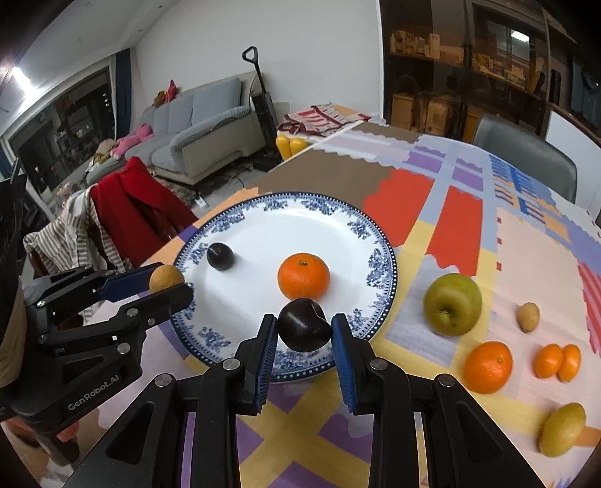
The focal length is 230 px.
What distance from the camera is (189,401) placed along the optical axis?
0.059 m

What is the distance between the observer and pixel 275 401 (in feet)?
0.459

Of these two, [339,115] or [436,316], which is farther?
[339,115]

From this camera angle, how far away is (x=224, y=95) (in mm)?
1602

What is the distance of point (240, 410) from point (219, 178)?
2155 mm

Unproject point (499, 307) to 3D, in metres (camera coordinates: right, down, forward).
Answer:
(0.186, 0.046, 0.159)

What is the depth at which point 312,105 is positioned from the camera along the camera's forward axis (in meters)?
1.486

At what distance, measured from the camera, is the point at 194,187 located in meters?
1.743

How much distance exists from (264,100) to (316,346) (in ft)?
6.104

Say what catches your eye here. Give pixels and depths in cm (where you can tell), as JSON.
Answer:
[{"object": "round tan fruit", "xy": [165, 276], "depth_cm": 13.6}, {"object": "dark plum", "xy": [219, 255], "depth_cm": 20.9}, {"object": "yellow-green fruit", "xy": [562, 428]}, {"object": "green apple", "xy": [452, 303], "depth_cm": 13.4}, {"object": "small brown fruit", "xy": [527, 317]}, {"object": "blue-patterned white plate", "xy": [270, 225], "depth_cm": 25.7}]

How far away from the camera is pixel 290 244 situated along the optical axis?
235mm

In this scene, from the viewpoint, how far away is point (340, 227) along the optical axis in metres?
0.239

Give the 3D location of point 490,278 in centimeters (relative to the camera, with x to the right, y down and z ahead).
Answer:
(19.2, 2.0, 18.2)

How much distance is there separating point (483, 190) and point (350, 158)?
239 millimetres

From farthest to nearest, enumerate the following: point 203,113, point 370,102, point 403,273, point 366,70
point 203,113, point 370,102, point 366,70, point 403,273

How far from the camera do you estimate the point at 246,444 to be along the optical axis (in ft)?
0.388

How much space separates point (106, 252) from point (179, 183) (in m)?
1.947

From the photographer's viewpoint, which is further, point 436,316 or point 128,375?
point 436,316
